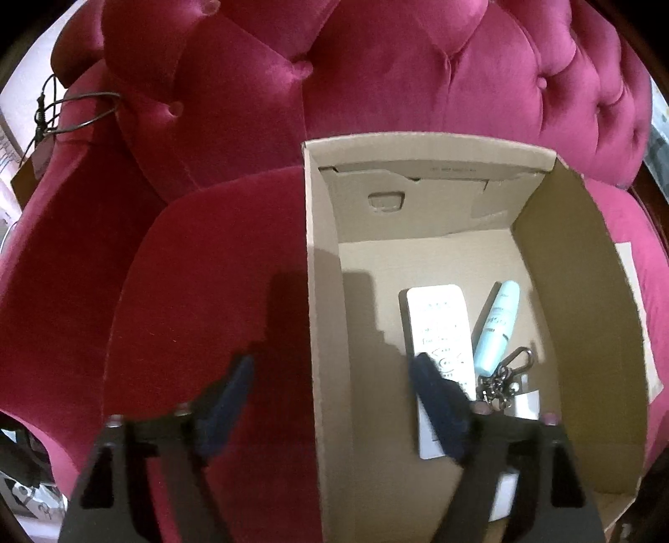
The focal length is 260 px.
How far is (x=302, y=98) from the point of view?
0.253 metres

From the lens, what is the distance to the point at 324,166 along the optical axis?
6.44 inches

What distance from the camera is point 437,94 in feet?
0.766

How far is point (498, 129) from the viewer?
0.855 ft

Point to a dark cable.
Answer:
(75, 113)

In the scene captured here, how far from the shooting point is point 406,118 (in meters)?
0.271

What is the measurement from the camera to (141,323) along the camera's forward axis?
241 mm

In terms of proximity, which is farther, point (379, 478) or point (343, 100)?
point (343, 100)

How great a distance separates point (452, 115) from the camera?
0.840ft

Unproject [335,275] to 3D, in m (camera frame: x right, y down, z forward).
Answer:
(0.003, -0.007, 0.142)

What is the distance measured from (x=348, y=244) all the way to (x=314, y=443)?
181 mm

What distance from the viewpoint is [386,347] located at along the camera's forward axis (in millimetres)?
201

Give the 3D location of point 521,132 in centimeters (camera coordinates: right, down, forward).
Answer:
(29.0, -23.5, 25.3)

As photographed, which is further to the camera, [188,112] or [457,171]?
[188,112]

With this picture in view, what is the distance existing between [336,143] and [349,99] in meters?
0.174

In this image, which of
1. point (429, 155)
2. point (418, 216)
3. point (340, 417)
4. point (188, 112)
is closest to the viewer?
point (340, 417)

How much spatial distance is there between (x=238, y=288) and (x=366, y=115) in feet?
0.852

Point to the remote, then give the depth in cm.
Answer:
(439, 334), 17.7 cm
